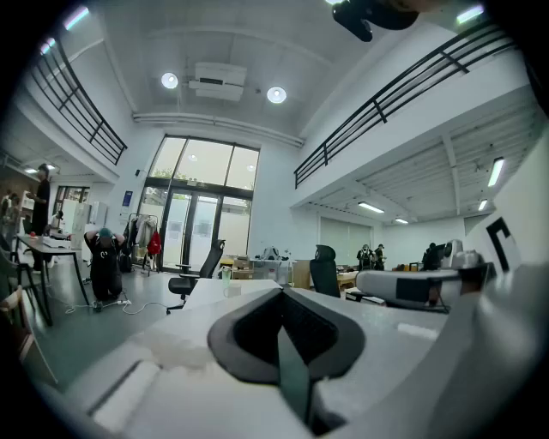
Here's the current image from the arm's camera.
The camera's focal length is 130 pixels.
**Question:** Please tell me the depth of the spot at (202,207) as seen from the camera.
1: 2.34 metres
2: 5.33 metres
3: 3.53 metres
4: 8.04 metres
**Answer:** 3: 3.53 metres

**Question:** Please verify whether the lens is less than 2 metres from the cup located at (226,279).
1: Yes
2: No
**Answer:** 1: Yes

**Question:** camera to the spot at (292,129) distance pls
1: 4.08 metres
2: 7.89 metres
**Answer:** 1: 4.08 metres

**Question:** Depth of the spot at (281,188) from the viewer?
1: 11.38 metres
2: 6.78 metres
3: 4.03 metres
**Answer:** 3: 4.03 metres

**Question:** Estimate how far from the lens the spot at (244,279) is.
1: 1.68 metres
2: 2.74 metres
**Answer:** 2: 2.74 metres

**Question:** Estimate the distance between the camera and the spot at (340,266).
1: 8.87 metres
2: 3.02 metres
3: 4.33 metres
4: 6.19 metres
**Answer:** 3: 4.33 metres

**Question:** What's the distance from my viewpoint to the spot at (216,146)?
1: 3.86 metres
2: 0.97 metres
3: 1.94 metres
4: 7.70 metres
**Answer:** 1: 3.86 metres

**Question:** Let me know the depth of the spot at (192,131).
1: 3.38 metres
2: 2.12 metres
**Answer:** 1: 3.38 metres

